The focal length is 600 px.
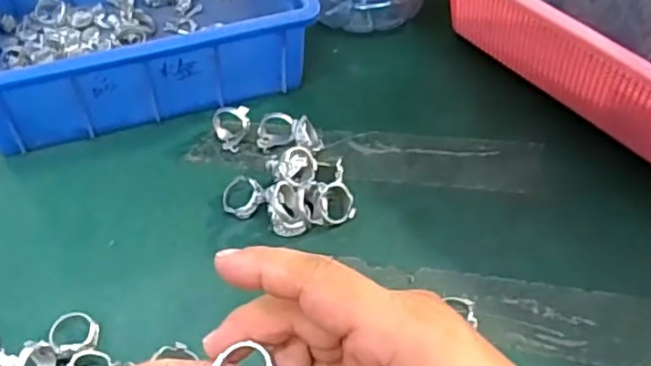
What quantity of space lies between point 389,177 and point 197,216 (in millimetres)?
126

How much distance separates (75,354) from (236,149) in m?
0.167

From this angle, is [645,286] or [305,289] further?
[645,286]

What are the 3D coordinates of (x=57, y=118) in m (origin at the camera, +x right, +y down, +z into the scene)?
(-0.178, -0.043, 0.382)

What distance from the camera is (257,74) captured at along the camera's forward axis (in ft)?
1.373

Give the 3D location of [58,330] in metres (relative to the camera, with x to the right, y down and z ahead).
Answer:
(-0.144, 0.080, 0.315)

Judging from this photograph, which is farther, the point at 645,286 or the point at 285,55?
the point at 285,55

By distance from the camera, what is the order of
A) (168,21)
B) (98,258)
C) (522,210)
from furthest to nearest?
1. (168,21)
2. (522,210)
3. (98,258)

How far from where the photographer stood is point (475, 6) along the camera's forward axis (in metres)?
0.439

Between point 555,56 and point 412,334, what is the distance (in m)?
0.280

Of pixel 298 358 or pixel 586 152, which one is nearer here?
pixel 298 358

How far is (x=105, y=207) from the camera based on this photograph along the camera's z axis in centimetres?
37.3

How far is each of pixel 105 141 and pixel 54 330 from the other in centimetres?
14.3

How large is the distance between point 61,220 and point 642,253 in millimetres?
347

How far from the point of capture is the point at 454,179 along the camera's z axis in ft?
1.308

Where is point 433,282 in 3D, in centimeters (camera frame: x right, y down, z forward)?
(5.9, 5.6, 35.0)

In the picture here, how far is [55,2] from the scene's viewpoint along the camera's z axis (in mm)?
470

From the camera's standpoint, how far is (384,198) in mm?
382

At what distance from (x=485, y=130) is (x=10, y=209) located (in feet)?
1.062

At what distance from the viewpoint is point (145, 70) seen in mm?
379

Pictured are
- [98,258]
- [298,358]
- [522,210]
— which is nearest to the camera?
[298,358]

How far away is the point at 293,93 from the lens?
44.2 centimetres

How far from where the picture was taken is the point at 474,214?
0.382 metres
